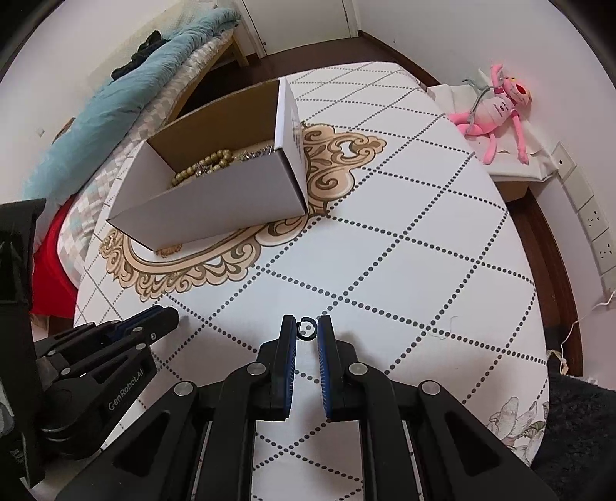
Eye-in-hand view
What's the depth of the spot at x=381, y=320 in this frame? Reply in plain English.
Looks like 146 millimeters.
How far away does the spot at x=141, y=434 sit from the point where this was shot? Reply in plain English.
Roughly 39 millimeters.
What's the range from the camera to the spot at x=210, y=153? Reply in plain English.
247 millimeters, roughly.
